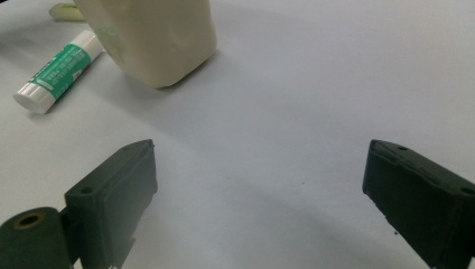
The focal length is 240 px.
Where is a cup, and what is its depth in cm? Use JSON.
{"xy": [154, 36], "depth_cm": 17.0}
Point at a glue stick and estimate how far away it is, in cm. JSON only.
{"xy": [59, 70], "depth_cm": 21.9}
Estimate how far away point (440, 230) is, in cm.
6.0
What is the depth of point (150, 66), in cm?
18.5
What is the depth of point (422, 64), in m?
0.19
